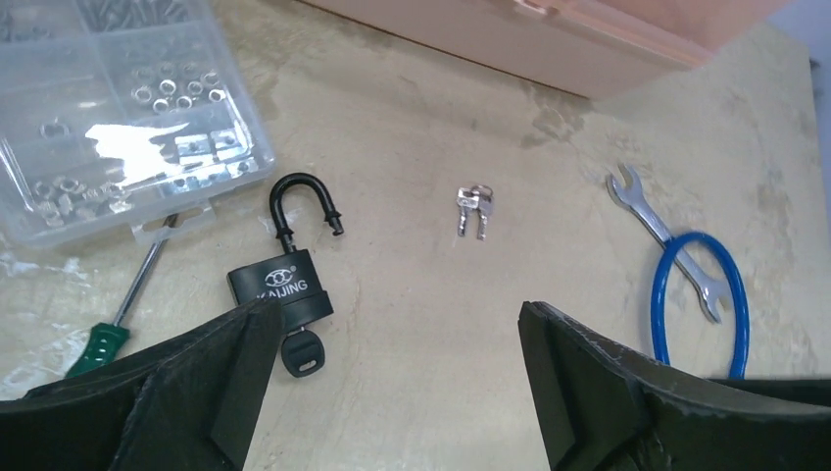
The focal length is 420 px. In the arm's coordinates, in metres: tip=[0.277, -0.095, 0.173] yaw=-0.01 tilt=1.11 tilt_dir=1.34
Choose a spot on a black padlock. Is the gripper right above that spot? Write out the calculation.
Black padlock: at (281, 279)
Spot straight below the gripper: (320, 318)
Gap right in the image: about -0.026 m
Gap up in the image: about 0.025 m
Image right, in the arm's axes = (cos(yaw), sin(yaw)) = (cos(-0.01), sin(-0.01)) = (1.000, -0.010)
Image up, in the arm's axes = (-sin(yaw), cos(yaw)) = (0.010, 1.000)
Move = gap right * image right + gap up * image up = -0.026 * (1.000, -0.010) + 0.025 * (0.010, 1.000) = (-0.026, 0.025) m
Target = tip + move = (0.277, -0.095) + (-0.026, 0.025) = (0.251, -0.070) m
Length of the move = sqrt((-0.026)^2 + 0.025^2) = 0.036 m
Lined up (within 0.02 m)? 0.036 >= 0.02, so no
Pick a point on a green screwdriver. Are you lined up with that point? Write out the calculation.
Green screwdriver: at (108, 334)
Spot straight below the gripper: (320, 318)
Gap right in the image: about -0.115 m
Gap up in the image: about -0.010 m
Image right, in the arm's axes = (cos(yaw), sin(yaw)) = (cos(-0.01), sin(-0.01)) = (1.000, -0.010)
Image up, in the arm's axes = (-sin(yaw), cos(yaw)) = (0.010, 1.000)
Move = gap right * image right + gap up * image up = -0.115 * (1.000, -0.010) + (-0.010) * (0.010, 1.000) = (-0.115, -0.009) m
Target = tip + move = (0.277, -0.095) + (-0.115, -0.009) = (0.162, -0.104) m
Length of the move = sqrt((-0.115)^2 + (-0.009)^2) = 0.115 m
Lined up (within 0.02 m)? 0.115 >= 0.02, so no
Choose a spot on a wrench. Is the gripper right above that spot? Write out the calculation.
Wrench: at (627, 193)
Spot straight below the gripper: (320, 318)
Gap right in the image: about 0.317 m
Gap up in the image: about 0.134 m
Image right, in the arm's axes = (cos(yaw), sin(yaw)) = (cos(-0.01), sin(-0.01)) = (1.000, -0.010)
Image up, in the arm's axes = (-sin(yaw), cos(yaw)) = (0.010, 1.000)
Move = gap right * image right + gap up * image up = 0.317 * (1.000, -0.010) + 0.134 * (0.010, 1.000) = (0.318, 0.131) m
Target = tip + move = (0.277, -0.095) + (0.318, 0.131) = (0.595, 0.036) m
Length of the move = sqrt(0.318^2 + 0.131^2) = 0.344 m
Lined up (within 0.02 m)? 0.344 >= 0.02, so no
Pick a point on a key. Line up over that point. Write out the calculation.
Key: at (465, 200)
Spot straight below the gripper: (320, 318)
Gap right in the image: about 0.122 m
Gap up in the image: about 0.101 m
Image right, in the arm's axes = (cos(yaw), sin(yaw)) = (cos(-0.01), sin(-0.01)) = (1.000, -0.010)
Image up, in the arm's axes = (-sin(yaw), cos(yaw)) = (0.010, 1.000)
Move = gap right * image right + gap up * image up = 0.122 * (1.000, -0.010) + 0.101 * (0.010, 1.000) = (0.123, 0.100) m
Target = tip + move = (0.277, -0.095) + (0.123, 0.100) = (0.400, 0.005) m
Length of the move = sqrt(0.123^2 + 0.100^2) = 0.159 m
Already lined up (within 0.02 m)? 0.159 >= 0.02, so no
